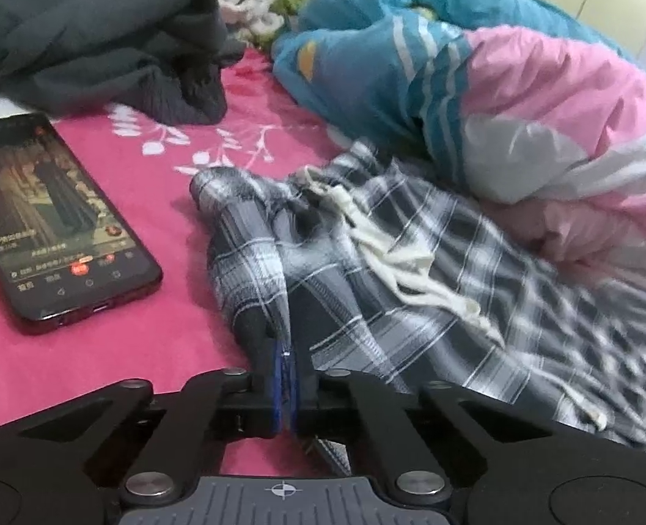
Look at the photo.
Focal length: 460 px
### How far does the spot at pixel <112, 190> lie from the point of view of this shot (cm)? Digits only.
23.6

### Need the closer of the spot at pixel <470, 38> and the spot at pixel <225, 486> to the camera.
spot at pixel <225, 486>

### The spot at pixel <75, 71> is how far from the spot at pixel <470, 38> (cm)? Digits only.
32.7

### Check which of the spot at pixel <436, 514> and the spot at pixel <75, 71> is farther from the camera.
spot at pixel <75, 71>

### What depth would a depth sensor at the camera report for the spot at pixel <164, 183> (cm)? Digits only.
26.8

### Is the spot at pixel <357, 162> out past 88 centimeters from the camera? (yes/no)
No.

